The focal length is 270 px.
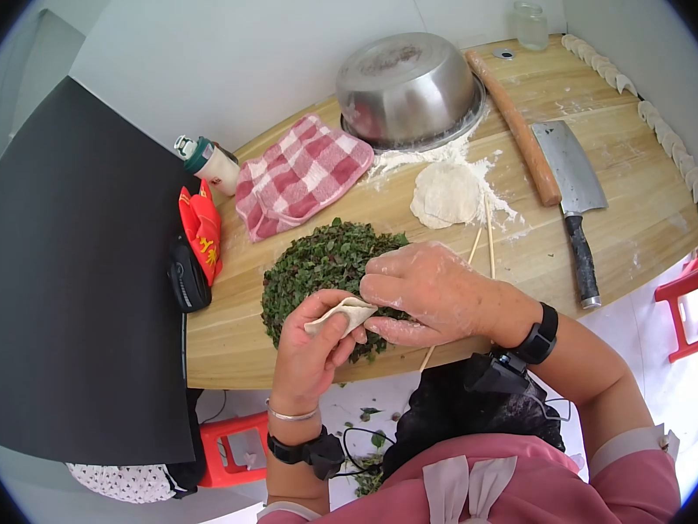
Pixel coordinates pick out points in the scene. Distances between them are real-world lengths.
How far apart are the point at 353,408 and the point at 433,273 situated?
100.8 centimetres

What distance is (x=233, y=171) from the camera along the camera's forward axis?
0.548 m

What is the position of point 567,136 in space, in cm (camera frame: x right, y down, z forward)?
(34.1, -19.7, 28.1)

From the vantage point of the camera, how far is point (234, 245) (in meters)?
0.526

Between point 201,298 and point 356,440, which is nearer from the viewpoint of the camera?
point 201,298

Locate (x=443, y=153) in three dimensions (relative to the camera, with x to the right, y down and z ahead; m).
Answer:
(0.145, -0.166, 0.373)

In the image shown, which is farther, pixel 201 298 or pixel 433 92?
pixel 201 298

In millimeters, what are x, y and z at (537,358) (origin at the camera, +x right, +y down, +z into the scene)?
(179, 92, 197)

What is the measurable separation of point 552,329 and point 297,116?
0.665m

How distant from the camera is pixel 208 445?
2.446ft

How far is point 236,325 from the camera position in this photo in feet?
1.485

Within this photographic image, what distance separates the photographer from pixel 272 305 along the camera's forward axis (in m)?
0.378

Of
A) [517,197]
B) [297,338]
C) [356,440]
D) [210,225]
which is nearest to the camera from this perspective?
[297,338]

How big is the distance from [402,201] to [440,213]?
6.5 cm

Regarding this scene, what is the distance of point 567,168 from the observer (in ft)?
0.890

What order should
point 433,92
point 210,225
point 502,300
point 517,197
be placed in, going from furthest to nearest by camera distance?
point 210,225, point 433,92, point 517,197, point 502,300

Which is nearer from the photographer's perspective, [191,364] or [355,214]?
[355,214]

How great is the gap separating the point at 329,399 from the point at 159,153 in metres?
1.121

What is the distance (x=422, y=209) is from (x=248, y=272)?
32.8 centimetres

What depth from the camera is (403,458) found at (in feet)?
1.259

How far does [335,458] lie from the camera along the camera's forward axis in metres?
0.233

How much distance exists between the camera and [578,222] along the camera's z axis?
24.0 cm

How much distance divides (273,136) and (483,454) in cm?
78.4
